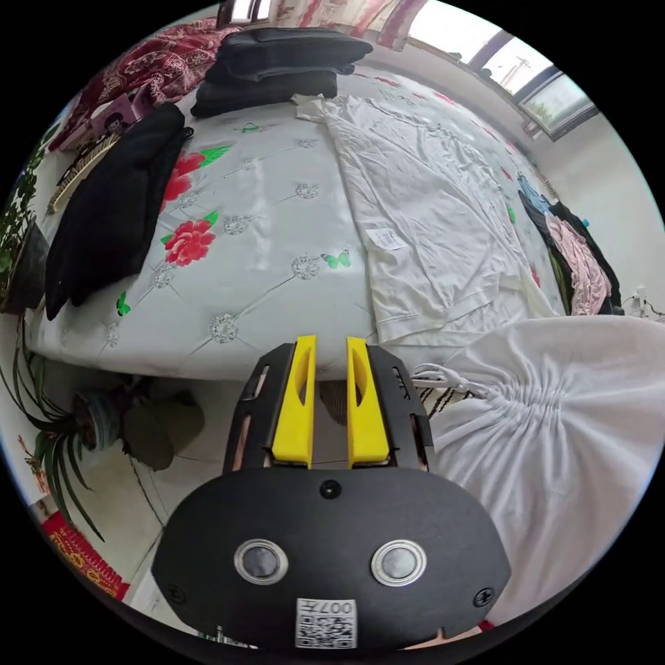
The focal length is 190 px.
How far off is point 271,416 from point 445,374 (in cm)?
21.5

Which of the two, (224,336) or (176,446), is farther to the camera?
(176,446)

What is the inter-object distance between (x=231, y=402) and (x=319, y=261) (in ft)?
3.222

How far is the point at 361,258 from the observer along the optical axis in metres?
0.248

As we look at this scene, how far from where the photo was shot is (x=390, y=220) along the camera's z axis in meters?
0.268

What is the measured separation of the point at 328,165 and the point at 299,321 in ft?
0.929

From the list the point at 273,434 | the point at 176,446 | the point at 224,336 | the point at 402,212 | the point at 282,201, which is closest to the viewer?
the point at 273,434

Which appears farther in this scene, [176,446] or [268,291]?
[176,446]

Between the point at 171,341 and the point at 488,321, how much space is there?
0.482 m

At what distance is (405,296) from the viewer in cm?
25.2

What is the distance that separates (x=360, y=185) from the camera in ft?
0.872

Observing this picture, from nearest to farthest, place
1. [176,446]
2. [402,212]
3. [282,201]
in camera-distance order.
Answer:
1. [282,201]
2. [402,212]
3. [176,446]

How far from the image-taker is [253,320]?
209mm

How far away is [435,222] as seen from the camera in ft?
0.948

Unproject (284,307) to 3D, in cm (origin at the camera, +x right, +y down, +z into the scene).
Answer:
(-5.8, -3.5, 21.8)

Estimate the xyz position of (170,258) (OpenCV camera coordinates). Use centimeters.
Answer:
(-22.6, -11.0, 19.5)

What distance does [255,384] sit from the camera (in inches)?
3.32

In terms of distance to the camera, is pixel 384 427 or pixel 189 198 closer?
pixel 384 427

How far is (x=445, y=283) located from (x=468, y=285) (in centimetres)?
5.7

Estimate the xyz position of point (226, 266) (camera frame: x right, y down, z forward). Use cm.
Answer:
(-13.5, -8.9, 21.0)

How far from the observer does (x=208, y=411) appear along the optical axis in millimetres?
903

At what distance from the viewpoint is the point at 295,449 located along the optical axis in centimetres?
6.2

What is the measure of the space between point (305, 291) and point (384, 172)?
29.2 centimetres
